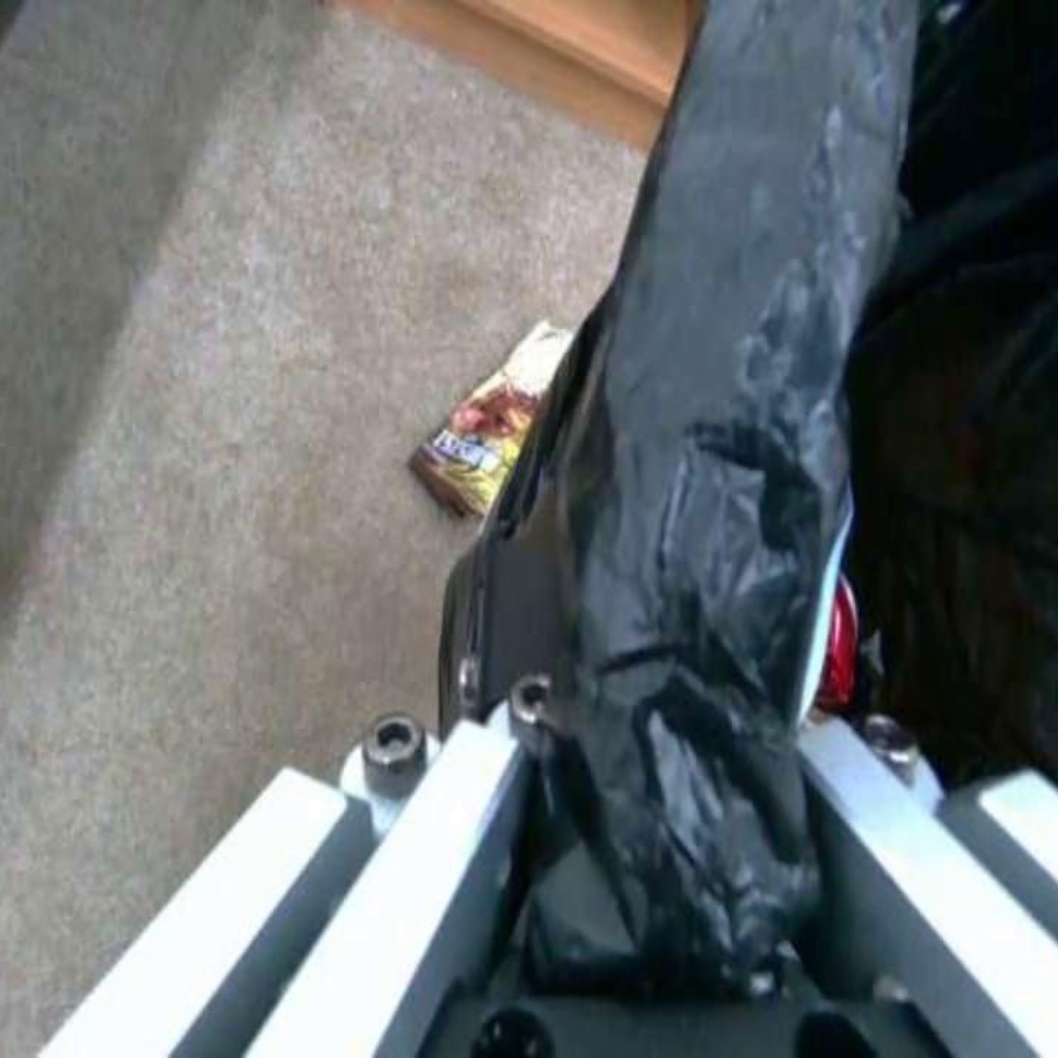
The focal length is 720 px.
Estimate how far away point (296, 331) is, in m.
0.59
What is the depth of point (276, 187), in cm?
62.4
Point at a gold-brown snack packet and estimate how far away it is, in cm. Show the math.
Position in the image: (490, 428)
Opposite edges: (440, 501), (538, 324)
Size in the image = √((538 − 440)² + (501 − 324)²) = 202 px
Actual size ≈ 16.6 cm
Distance from the camera = focal length × actual size ÷ size in the image = 720 × 16.6 ÷ 202 = 59.2 cm
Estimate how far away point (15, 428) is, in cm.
49.2
